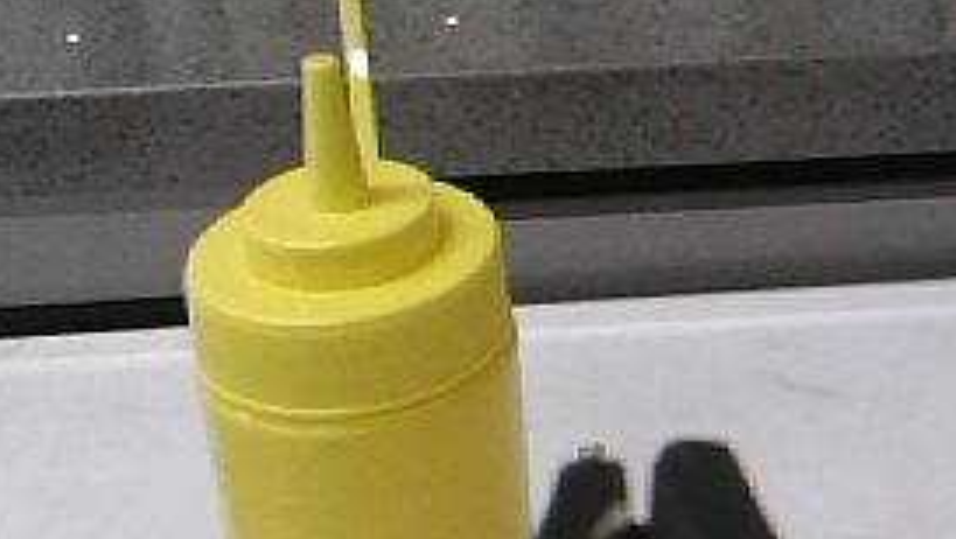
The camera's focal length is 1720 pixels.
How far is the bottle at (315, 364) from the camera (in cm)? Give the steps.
Physical span ≈ 5.9 cm
Endpoints: (204, 382), (512, 333)
Span in the image = √((512 - 204)² + (382 - 333)²) = 312 px
Depth = focal length · physical span / span in the image = 1720 · 5.9 / 312 = 32.5 cm
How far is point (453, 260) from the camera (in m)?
0.333
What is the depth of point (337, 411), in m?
0.318
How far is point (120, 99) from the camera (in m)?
0.584
